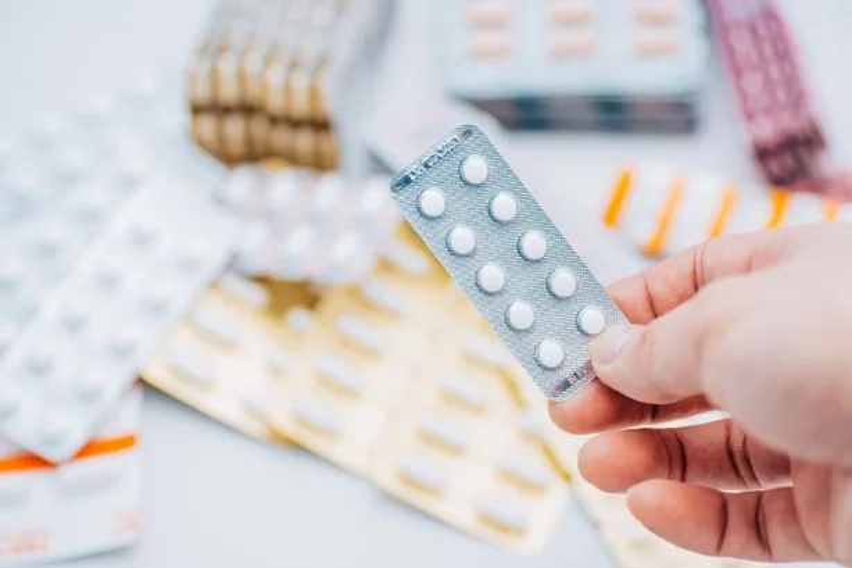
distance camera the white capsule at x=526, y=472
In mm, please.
About 549 millimetres from the camera.
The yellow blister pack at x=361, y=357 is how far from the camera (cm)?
That's 56.8 centimetres.
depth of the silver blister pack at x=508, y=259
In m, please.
About 0.441 metres from the camera.
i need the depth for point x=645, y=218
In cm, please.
Close to 58.5 centimetres.
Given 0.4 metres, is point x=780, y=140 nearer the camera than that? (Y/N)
N
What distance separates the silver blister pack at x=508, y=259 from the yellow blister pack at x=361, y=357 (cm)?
14.1 centimetres
